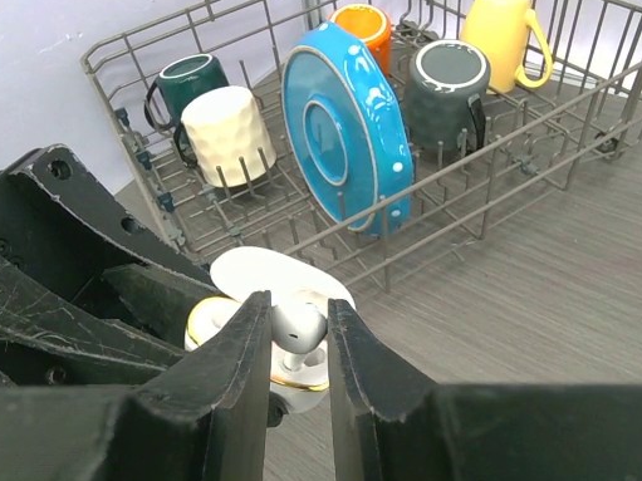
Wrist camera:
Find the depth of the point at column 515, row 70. 59.4 centimeters.
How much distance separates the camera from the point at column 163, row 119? 65.7 centimeters.
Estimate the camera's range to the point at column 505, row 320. 46.0 centimeters.
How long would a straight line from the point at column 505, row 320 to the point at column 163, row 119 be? 49.1 centimeters.
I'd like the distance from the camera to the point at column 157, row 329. 20.4 centimeters.
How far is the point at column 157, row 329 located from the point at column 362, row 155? 24.1 centimeters.
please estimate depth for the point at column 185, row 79 57.5 centimeters.
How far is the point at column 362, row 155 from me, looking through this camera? 39.5 centimeters.
